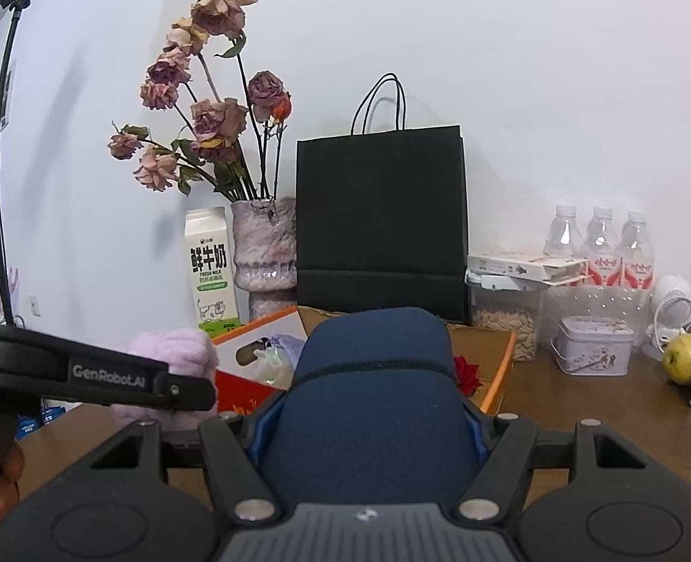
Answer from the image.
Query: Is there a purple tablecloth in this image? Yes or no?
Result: no
Query: Locate any flowers with one point.
Result: (204, 107)
Query: Find a white wall and give the pixel.
Result: (548, 66)
Query: Please give distance of the surface at (305, 99) from the surface at (273, 41). Measure in inches. Just the number.
Result: 6.2
Query: depth from camera for the surface at (643, 347)
Measure in inches. Just the number.
Result: 18.3
